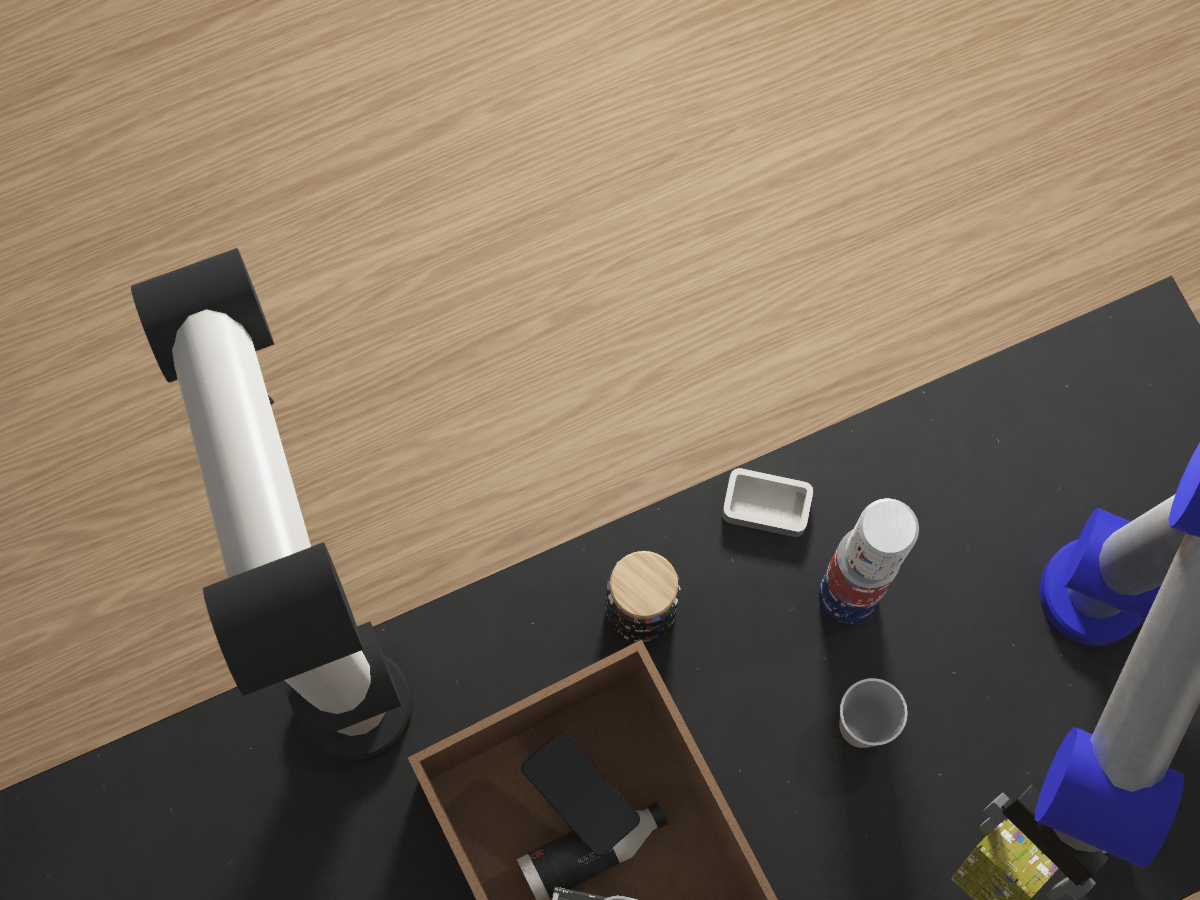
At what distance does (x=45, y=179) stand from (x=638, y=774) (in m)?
1.866

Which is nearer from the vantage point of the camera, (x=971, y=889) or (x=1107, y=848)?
(x=1107, y=848)

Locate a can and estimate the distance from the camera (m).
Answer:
(882, 539), 2.197 m

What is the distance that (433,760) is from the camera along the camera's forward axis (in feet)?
7.679

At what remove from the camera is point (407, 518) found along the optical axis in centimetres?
353.1

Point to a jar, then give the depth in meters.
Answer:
(642,596), 2.374 meters

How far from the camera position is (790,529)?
252.2 cm

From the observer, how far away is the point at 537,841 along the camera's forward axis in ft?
8.000

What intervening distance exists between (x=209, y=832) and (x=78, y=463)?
1.278 m

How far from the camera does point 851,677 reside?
2499 mm

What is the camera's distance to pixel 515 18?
380.4 cm

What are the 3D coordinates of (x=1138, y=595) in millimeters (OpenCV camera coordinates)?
(623, 168, 2335)

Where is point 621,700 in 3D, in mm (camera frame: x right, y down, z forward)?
(26, 309, 2487)

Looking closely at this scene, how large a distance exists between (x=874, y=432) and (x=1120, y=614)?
380mm

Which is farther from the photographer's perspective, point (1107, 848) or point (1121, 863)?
point (1121, 863)

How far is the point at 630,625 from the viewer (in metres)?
2.410

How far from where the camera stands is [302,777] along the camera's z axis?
2.461 metres

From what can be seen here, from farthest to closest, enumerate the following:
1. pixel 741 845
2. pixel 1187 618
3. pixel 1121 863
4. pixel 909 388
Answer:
pixel 909 388, pixel 1121 863, pixel 741 845, pixel 1187 618

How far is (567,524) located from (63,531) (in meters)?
0.879
